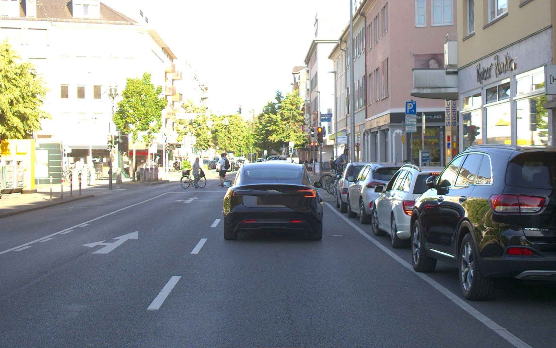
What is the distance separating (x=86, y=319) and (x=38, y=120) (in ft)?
125

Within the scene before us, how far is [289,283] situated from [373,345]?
162 inches

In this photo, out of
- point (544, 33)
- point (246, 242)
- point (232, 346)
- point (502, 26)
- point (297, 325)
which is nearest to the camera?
point (232, 346)

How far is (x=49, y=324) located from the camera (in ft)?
29.9

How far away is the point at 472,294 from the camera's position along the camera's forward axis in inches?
426

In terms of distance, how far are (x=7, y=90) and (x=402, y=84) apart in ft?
69.4

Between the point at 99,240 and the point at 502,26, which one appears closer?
the point at 99,240

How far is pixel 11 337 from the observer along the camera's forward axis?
8.56 m

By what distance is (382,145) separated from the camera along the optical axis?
6288 centimetres

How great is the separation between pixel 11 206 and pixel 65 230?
12.5 meters

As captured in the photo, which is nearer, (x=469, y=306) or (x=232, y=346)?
(x=232, y=346)

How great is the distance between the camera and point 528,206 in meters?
9.69

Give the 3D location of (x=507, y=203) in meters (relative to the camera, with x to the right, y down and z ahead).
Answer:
(2.31, 0.32, 9.90)

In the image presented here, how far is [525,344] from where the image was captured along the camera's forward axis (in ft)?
27.3

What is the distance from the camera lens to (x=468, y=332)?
8939mm

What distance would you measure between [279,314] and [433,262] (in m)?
3.76

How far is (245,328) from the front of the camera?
9059 mm

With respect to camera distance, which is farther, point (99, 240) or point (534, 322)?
point (99, 240)

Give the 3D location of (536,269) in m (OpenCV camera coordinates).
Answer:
(2.54, 0.96, 9.68)

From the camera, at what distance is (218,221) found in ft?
79.7

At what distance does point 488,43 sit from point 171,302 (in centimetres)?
2213

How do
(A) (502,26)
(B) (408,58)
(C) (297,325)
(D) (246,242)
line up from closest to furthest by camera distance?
1. (C) (297,325)
2. (D) (246,242)
3. (A) (502,26)
4. (B) (408,58)

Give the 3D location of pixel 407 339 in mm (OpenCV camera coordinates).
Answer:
(1112, 1424, 8428)
